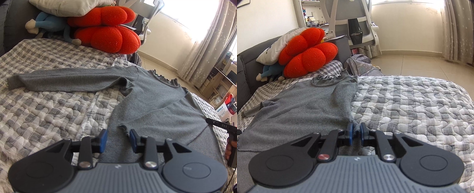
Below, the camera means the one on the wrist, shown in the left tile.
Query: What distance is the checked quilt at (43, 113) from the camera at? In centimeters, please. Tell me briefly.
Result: Seen from the camera, the checked quilt at (43, 113) lies at a depth of 17 cm.
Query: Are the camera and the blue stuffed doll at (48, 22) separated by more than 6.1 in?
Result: Yes
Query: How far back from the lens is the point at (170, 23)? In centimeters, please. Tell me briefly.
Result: In this image, the depth of the point at (170, 23) is roughly 171 cm.
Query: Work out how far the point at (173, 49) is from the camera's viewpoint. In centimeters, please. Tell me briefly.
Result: The camera sees the point at (173, 49) at a depth of 199 cm.
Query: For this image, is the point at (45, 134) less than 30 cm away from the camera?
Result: Yes
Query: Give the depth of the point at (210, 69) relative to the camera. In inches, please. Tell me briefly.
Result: The point at (210, 69) appears at a camera distance of 70 in.
